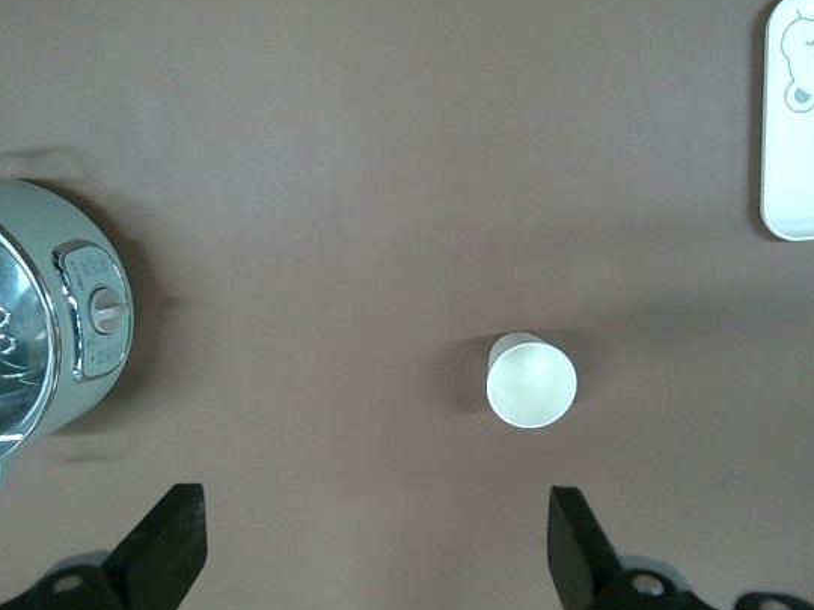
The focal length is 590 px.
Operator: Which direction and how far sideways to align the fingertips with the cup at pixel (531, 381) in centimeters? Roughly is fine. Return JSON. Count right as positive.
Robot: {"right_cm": 11}
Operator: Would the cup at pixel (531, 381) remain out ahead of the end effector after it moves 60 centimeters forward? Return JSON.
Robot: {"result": false}
